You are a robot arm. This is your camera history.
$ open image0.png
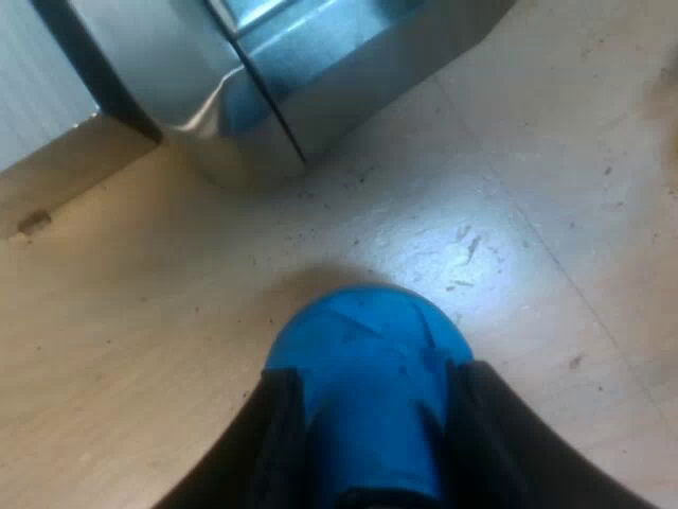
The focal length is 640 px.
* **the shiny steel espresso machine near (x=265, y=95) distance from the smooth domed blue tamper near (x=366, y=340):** 5.2 cm
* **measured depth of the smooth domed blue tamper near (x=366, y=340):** 12.8 cm
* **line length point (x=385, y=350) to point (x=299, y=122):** 5.4 cm
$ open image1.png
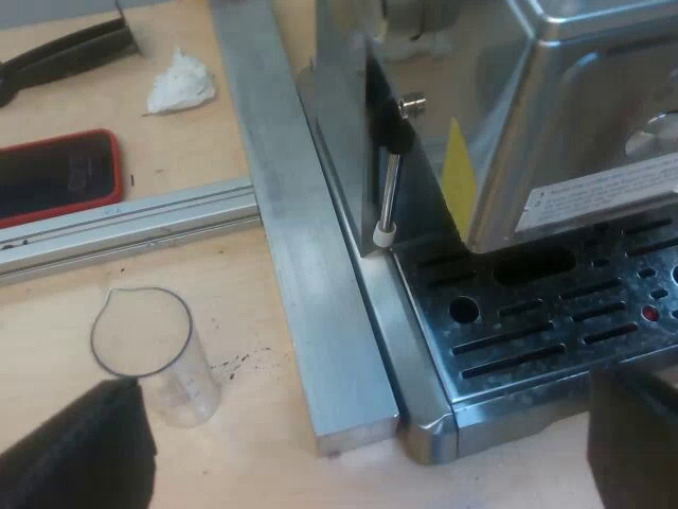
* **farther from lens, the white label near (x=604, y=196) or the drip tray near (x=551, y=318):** the drip tray
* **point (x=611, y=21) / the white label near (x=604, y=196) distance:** 7.8 cm
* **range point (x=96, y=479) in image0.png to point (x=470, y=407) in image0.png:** 12.7 cm
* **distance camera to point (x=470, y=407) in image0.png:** 9.6 cm
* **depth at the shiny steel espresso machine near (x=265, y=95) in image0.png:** 12.7 cm
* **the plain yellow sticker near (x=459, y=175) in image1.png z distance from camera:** 22.0 cm
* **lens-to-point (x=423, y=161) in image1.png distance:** 35.5 cm
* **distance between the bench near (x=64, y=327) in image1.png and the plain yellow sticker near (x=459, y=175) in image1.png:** 34.5 cm
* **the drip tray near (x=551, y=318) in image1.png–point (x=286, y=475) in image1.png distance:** 19.3 cm
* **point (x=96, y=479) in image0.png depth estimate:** 18.0 cm
